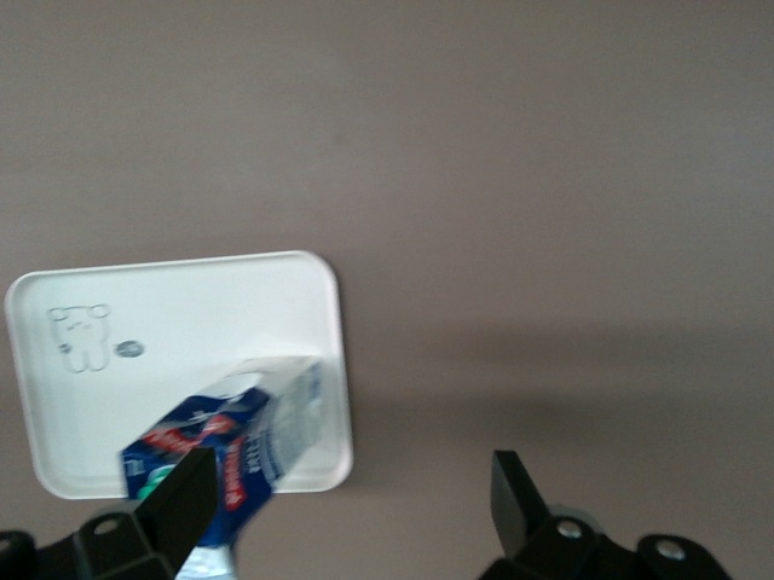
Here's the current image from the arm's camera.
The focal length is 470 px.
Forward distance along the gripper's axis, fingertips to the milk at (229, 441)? 78 millimeters
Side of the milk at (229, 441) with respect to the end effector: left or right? left
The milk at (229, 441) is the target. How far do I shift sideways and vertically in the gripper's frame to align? left 73 millimeters / down 28 millimeters
